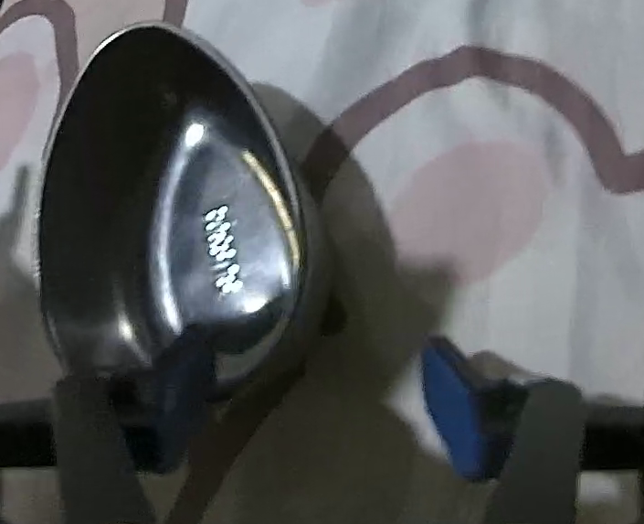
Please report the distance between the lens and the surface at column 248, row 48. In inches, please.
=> Depth: 9.5 inches.
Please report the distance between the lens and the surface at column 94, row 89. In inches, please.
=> Depth: 7.1 inches.
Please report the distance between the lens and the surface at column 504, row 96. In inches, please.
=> Depth: 8.1 inches.
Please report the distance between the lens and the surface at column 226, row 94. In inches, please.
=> Depth: 6.9 inches.
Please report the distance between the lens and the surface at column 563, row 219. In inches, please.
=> Depth: 7.5 inches.
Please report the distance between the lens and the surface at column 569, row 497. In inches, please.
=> Depth: 2.6 inches.
